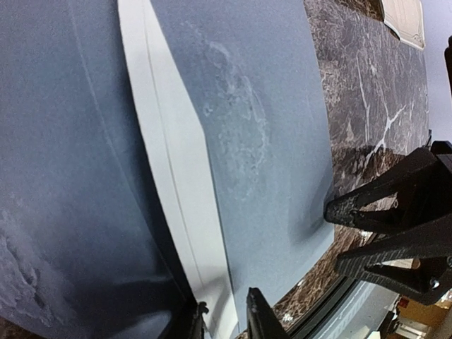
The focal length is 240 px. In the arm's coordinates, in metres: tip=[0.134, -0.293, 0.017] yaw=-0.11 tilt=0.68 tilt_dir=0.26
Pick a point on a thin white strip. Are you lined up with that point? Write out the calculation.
Thin white strip: at (170, 125)
Going straight down, the gripper lands at: (216, 291)
Gap right in the picture ~ -0.017 m
Gap up in the picture ~ 0.071 m
Picture right, in the arm's axes = (cos(yaw), sin(yaw)) = (cos(-0.11), sin(-0.11)) = (0.994, -0.110)
Picture up, in the arm's axes = (-sin(yaw), cos(yaw)) = (0.110, 0.994)
Move = gap right * picture right + gap up * picture up = -0.017 * (0.994, -0.110) + 0.071 * (0.110, 0.994) = (-0.009, 0.072) m
Goal = tip + move = (0.134, -0.293) + (-0.009, 0.072) = (0.125, -0.221) m
Distance to move = sqrt((-0.009)**2 + 0.072**2) = 0.073 m
Lined up (within 0.02 m)? 0.073 >= 0.02, so no
